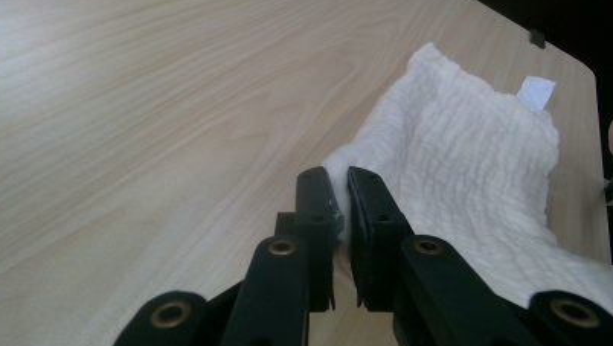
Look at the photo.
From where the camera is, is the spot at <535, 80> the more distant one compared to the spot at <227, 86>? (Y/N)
Y
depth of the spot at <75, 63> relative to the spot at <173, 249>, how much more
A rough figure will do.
4 centimetres
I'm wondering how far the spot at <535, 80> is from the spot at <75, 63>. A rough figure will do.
42 centimetres
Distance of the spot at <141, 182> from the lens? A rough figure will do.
16 centimetres
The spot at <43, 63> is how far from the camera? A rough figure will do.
18 centimetres
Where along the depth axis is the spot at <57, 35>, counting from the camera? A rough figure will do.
20 centimetres
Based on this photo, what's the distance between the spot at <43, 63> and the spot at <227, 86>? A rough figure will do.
10 centimetres
